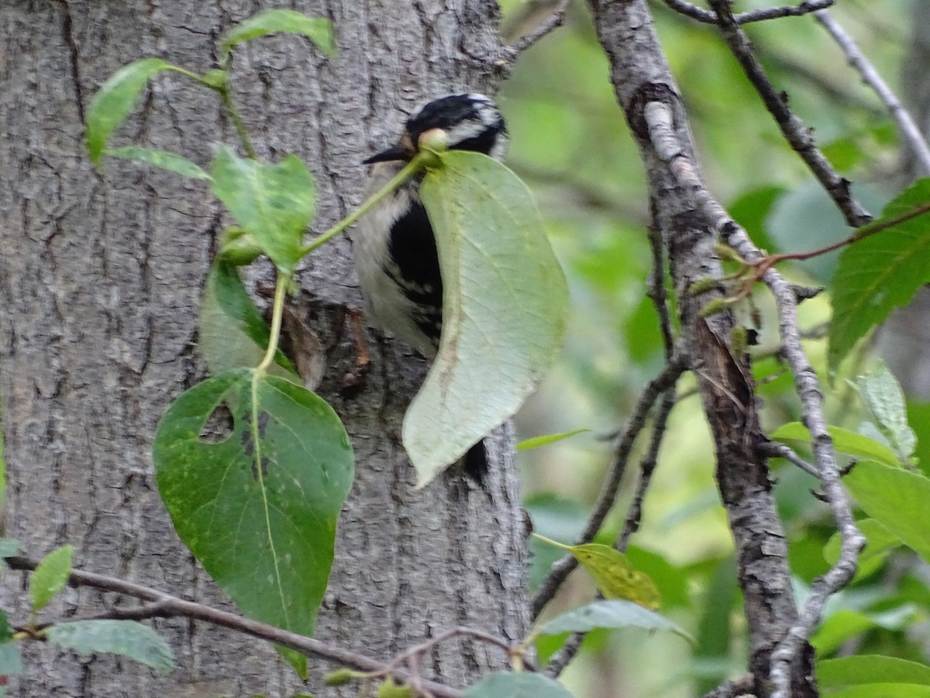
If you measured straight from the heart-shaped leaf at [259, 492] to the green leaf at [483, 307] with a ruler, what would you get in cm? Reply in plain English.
Taking depth into account, the heart-shaped leaf at [259, 492] and the green leaf at [483, 307] are 8.1 cm apart.

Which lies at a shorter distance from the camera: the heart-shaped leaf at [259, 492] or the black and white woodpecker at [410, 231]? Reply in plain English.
From the camera's viewpoint, the closer of the heart-shaped leaf at [259, 492] and the black and white woodpecker at [410, 231] is the heart-shaped leaf.

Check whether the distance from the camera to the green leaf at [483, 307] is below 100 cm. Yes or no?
Yes

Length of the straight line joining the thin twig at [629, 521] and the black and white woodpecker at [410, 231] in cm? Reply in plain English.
The vector from the thin twig at [629, 521] to the black and white woodpecker at [410, 231] has a length of 13.6 cm.

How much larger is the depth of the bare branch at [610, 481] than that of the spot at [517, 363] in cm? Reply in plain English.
The front-to-back separation from the spot at [517, 363] back to the bare branch at [610, 481] is 16.8 cm.

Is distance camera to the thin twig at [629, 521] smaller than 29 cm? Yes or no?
No

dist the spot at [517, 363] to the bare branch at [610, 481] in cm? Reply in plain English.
The 3D distance between the spot at [517, 363] and the bare branch at [610, 481] comes to 18.0 cm.

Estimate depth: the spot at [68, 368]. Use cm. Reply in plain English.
The estimated depth of the spot at [68, 368] from the camera is 52.0 cm.

